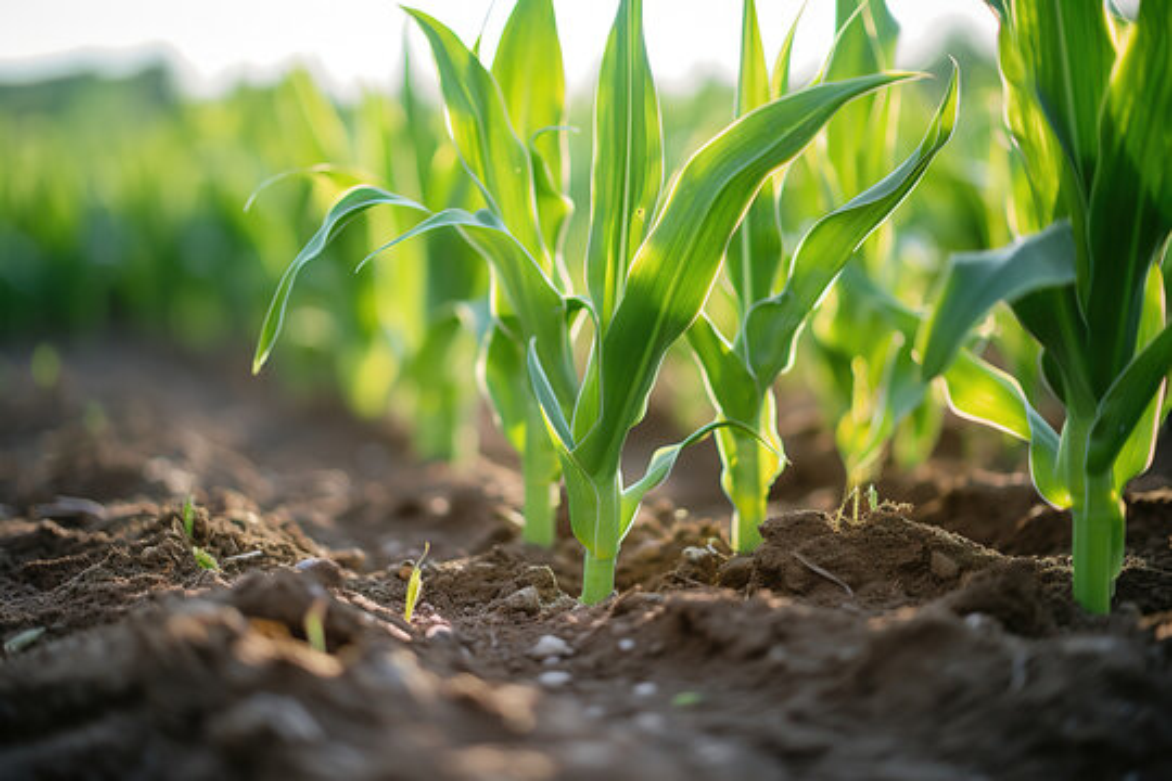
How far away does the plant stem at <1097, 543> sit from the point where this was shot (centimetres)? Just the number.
53.1
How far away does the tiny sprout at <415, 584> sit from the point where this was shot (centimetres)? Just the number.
54.4
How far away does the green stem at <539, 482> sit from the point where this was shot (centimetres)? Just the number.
71.8
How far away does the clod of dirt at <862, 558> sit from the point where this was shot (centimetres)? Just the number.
57.8
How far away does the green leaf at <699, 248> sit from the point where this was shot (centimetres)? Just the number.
53.8
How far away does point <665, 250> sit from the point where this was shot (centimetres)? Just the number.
53.9
